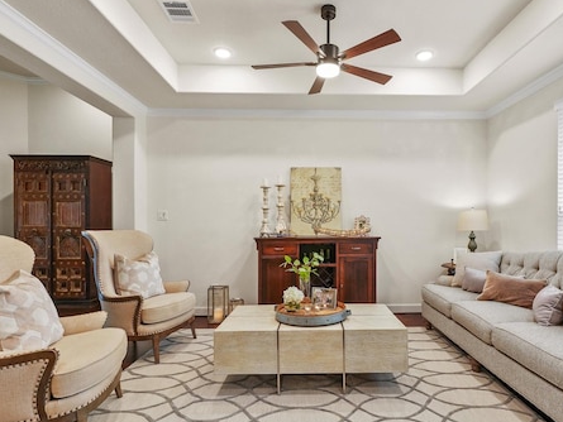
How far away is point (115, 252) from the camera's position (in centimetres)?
386

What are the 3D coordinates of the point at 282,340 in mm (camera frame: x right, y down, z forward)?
(17, 890, 2676)

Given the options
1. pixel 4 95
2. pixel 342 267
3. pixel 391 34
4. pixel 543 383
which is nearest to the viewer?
pixel 543 383

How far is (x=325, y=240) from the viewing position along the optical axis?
4534 mm

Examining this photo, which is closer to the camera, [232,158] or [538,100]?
[538,100]

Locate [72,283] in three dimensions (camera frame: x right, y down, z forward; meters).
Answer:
(-2.60, 0.92, 5.15)

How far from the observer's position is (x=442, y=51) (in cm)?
392

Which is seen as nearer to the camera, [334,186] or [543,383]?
[543,383]

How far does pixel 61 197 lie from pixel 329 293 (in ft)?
12.7

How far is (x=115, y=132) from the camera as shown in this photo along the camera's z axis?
488cm

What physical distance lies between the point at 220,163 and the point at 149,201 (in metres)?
1.02

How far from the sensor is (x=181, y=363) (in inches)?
132

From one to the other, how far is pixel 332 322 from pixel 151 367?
5.22 ft

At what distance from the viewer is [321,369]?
105 inches

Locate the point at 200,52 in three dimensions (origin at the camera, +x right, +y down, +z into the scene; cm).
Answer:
(-82, -164, 416)

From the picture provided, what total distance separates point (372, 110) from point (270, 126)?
4.42 ft

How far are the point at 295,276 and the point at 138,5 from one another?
302 centimetres

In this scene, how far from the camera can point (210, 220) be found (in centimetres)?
512

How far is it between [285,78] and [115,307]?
2.89 metres

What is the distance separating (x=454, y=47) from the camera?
383 cm

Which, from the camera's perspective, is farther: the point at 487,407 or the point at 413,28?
the point at 413,28

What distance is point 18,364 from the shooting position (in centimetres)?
193

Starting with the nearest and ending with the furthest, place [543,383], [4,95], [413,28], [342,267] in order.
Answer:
[543,383]
[413,28]
[342,267]
[4,95]
